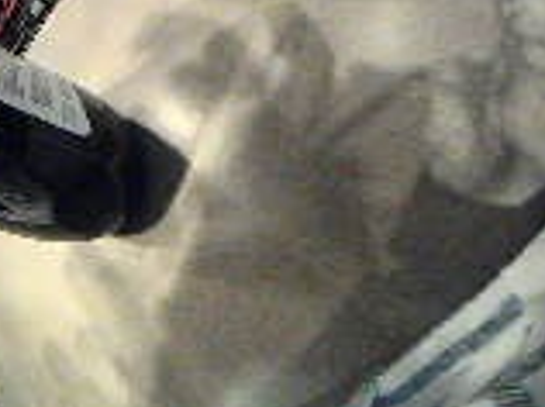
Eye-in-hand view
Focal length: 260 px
Prompt: Is point column 112, row 243 further back in the scene than point column 53, row 67?
[1] No
[2] Yes
Response: [1] No

Prompt: What's the depth to point column 457, row 5?
[1] 61 millimetres
[2] 42 millimetres
Response: [1] 61 millimetres

Prompt: I'd like to know the distance between point column 163, row 291 and point column 181, row 98.
[1] 43 millimetres
[2] 72 millimetres
[3] 15 millimetres
[4] 25 millimetres
Response: [2] 72 millimetres

Prompt: What depth does the camera see point column 181, row 98 at?
[1] 93 millimetres
[2] 43 millimetres
Response: [1] 93 millimetres

Prompt: Measure point column 457, row 5 to point column 53, row 67, straight line.
[1] 262 millimetres
[2] 1014 millimetres
[3] 1996 millimetres
[4] 515 millimetres
Response: [1] 262 millimetres

Prompt: Guess how far point column 339, row 146 is from the lens.
[1] 308 millimetres
[2] 72 millimetres
[3] 149 millimetres
Response: [2] 72 millimetres

Prompt: what is distance of point column 222, row 84 to the camera
[1] 61 millimetres
[2] 87 millimetres
Response: [2] 87 millimetres

Prompt: What's the camera depth reading for point column 163, row 291?
[1] 84 millimetres
[2] 51 millimetres
Response: [1] 84 millimetres

